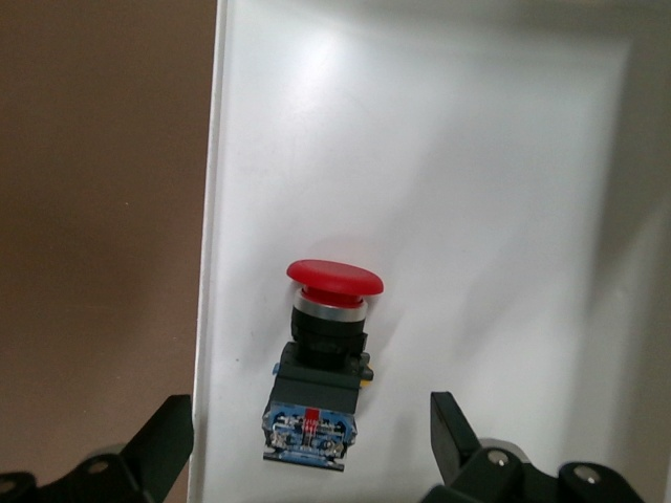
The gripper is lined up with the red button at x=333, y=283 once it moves 0 inches to the right and 2 inches up.
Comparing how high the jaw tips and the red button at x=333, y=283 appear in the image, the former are lower.
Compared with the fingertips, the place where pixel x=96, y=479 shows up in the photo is lower.
